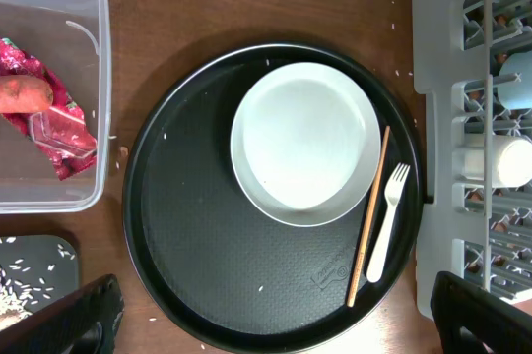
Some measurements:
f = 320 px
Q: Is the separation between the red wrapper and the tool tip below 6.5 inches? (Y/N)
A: N
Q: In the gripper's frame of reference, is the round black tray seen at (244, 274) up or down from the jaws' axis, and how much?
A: down: 7.6 inches
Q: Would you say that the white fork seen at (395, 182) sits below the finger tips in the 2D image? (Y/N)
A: N
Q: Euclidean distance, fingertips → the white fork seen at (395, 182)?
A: 14.2 inches
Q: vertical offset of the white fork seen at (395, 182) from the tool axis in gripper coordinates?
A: down: 4.7 inches
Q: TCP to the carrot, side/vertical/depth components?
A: left: 8.7 inches; up: 0.7 inches; forward: 7.7 inches
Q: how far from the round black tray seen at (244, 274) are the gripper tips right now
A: 11.4 inches
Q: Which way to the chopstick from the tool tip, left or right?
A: right
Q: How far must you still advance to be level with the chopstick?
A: 12.9 inches
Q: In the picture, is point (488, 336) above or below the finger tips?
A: below
